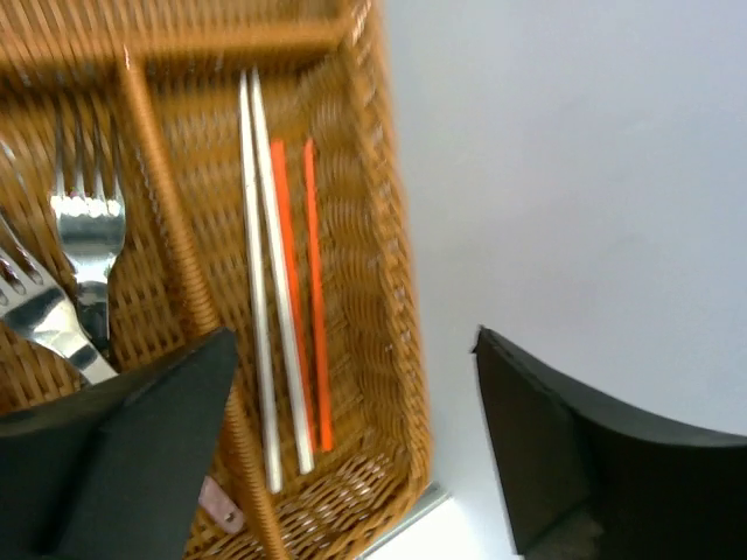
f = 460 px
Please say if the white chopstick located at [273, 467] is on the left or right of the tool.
I'm going with left.
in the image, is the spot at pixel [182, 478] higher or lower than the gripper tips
The spot at pixel [182, 478] is lower in the image.
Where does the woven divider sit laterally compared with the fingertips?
Close to 70 mm to the left.
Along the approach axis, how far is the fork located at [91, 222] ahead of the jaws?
I'd say 58 mm.
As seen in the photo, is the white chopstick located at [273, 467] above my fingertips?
No.
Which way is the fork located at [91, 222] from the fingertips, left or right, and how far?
Best guess: 112 mm to the left.
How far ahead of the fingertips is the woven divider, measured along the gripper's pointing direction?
76 mm or so.
